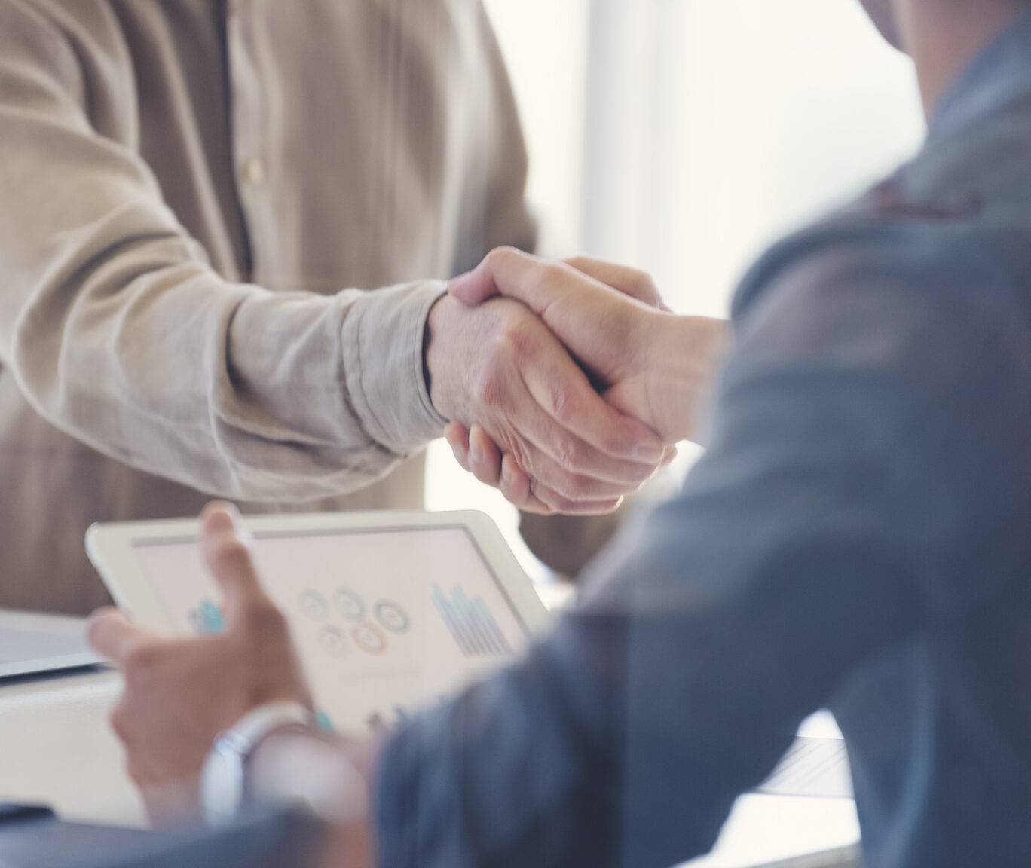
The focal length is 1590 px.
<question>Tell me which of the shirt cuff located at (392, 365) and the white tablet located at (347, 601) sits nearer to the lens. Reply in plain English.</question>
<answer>The closer one is the white tablet.</answer>
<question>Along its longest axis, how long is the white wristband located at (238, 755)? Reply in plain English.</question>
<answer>I'd say 0.057 metres.</answer>
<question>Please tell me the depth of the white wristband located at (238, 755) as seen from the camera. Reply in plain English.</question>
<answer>0.651 metres, roughly.</answer>
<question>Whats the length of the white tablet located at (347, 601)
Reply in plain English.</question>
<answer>Approximately 0.223 metres.</answer>
